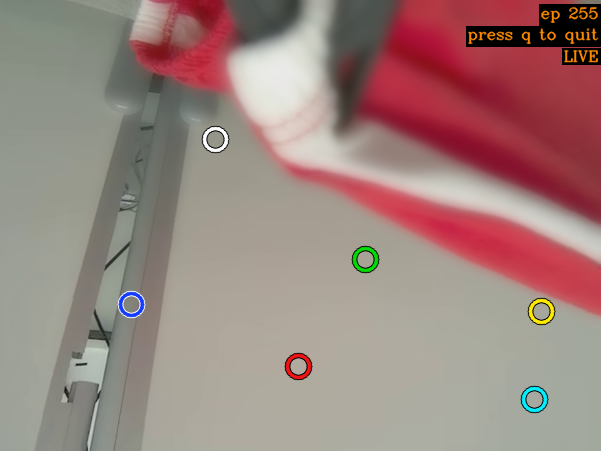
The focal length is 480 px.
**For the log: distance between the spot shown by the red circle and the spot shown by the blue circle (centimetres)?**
Roughly 14.7 centimeters

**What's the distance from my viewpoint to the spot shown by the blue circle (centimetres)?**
Roughly 39.1 centimeters

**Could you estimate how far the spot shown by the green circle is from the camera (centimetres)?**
Roughly 48.9 centimeters

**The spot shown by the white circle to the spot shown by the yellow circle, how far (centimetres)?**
Roughly 41.2 centimeters

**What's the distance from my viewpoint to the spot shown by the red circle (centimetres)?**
Roughly 41.9 centimeters

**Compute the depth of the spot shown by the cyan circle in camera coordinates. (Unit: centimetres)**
Roughly 49.5 centimeters

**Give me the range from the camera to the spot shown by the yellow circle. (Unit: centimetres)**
Roughly 54.7 centimeters

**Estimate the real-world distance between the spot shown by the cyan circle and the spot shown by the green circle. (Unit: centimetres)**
Roughly 22.9 centimeters

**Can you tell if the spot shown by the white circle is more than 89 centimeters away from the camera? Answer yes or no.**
No

